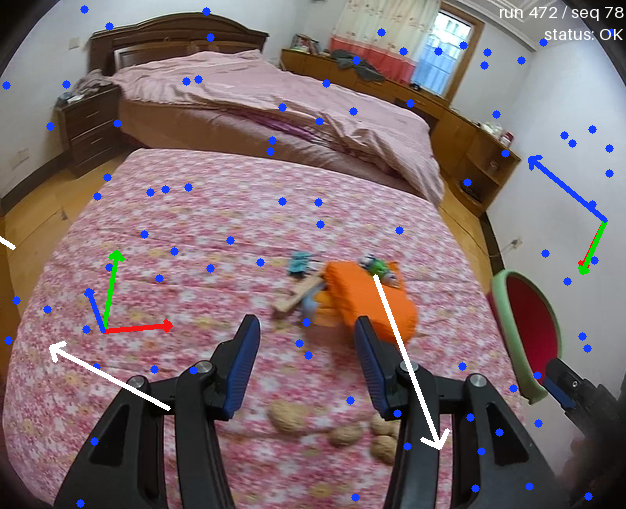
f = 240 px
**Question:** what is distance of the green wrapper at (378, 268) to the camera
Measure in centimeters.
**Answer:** about 23.7cm

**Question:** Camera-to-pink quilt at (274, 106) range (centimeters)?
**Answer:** about 78.5cm

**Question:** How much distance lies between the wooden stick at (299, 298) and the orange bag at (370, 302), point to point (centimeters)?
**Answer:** about 5.9cm

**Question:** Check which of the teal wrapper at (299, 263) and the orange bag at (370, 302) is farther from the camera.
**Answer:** the teal wrapper

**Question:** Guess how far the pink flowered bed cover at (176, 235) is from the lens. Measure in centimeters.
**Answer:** about 21.8cm

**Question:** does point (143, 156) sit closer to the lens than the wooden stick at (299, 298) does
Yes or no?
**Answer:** no

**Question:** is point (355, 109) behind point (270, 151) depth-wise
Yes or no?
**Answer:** yes

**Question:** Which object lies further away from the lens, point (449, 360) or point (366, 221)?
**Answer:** point (366, 221)

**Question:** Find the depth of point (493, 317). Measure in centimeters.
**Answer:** about 26.3cm

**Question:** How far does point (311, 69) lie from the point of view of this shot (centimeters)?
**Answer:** about 247.3cm

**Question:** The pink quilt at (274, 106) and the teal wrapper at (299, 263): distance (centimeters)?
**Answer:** about 82.3cm

